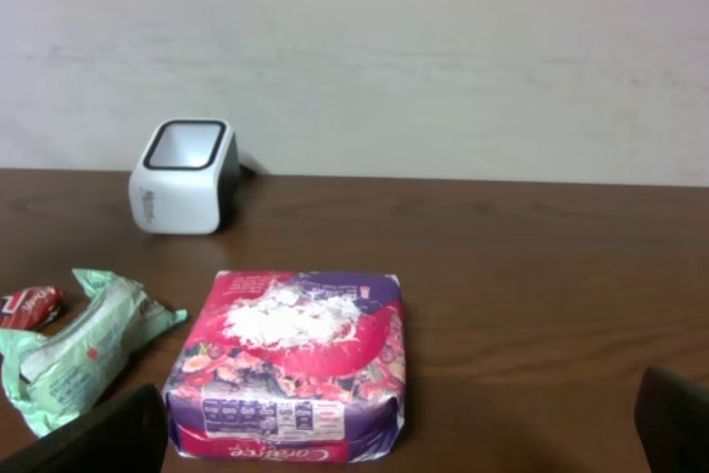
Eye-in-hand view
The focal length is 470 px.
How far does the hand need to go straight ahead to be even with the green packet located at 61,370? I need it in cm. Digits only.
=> 14.2
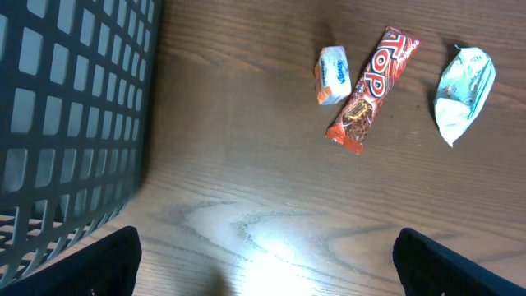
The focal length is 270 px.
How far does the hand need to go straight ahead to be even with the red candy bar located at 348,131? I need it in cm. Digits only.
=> 24.5
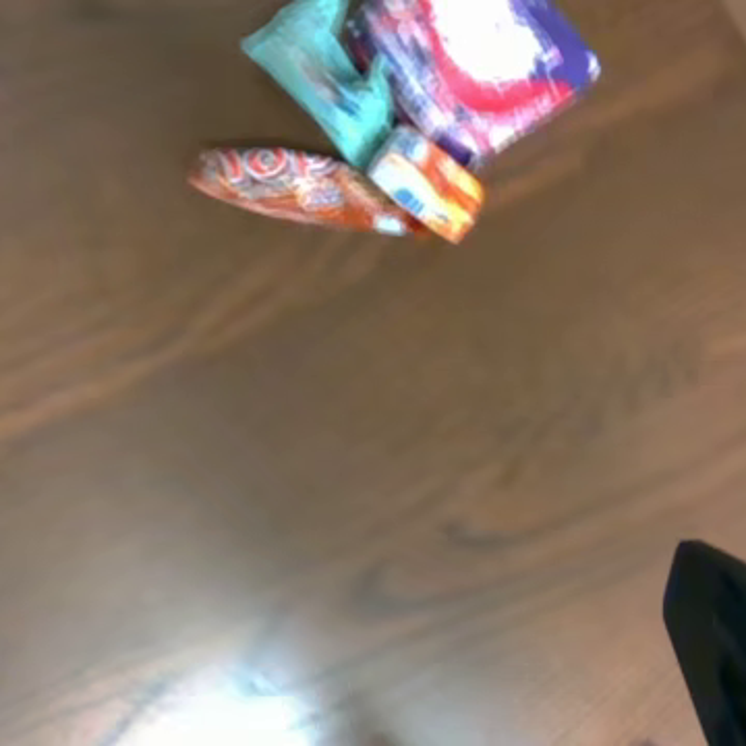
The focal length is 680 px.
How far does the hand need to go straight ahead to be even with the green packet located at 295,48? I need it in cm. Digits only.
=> 43.2
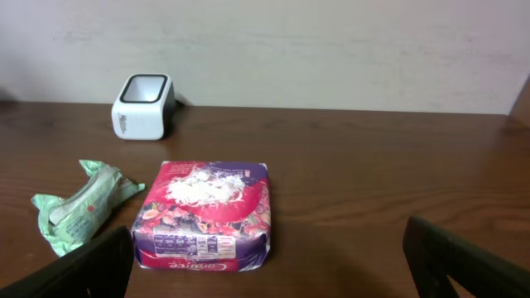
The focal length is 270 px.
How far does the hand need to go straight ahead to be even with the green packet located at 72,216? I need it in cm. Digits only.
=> 14.3
